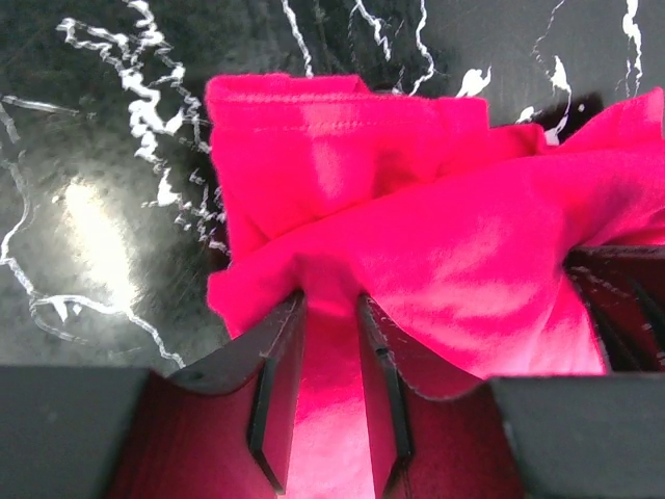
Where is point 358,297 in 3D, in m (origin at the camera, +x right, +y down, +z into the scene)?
(0.009, 0.015, 0.140)

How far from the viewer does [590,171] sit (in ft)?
0.500

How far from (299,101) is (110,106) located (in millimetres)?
57

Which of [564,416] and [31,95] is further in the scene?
[31,95]

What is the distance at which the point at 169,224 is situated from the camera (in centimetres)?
13.7

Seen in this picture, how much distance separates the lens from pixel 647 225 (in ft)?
0.565

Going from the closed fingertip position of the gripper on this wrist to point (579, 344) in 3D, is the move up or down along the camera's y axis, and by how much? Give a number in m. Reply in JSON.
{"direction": "down", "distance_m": 0.023}

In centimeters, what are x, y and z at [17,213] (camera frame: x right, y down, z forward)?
(-9.7, -1.2, 12.2)

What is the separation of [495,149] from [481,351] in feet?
0.265

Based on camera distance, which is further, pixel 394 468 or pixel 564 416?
pixel 394 468

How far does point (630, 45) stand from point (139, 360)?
236 mm

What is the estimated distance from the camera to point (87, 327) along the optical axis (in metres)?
0.140

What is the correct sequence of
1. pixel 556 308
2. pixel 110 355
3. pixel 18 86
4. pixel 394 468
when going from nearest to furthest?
pixel 394 468 → pixel 18 86 → pixel 110 355 → pixel 556 308

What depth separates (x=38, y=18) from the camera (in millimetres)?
109

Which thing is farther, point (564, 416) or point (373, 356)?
point (373, 356)

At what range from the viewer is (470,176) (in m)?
0.144

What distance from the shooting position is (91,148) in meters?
0.123

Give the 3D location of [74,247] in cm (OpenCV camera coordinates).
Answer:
(-8.4, -0.2, 13.0)

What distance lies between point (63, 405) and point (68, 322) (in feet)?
0.419

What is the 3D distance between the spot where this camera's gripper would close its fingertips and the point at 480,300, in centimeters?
6.0

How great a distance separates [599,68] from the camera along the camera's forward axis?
0.168 metres

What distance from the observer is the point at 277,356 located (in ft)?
0.286

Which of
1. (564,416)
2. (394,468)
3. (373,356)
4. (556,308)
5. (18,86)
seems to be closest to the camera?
(564,416)

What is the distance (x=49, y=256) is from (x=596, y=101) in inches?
8.68

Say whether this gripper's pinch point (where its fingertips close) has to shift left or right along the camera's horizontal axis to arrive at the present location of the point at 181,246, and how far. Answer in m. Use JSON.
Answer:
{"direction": "left", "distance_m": 0.051}

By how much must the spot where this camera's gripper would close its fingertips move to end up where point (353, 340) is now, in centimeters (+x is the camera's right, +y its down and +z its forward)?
(0.9, 1.3, 0.3)
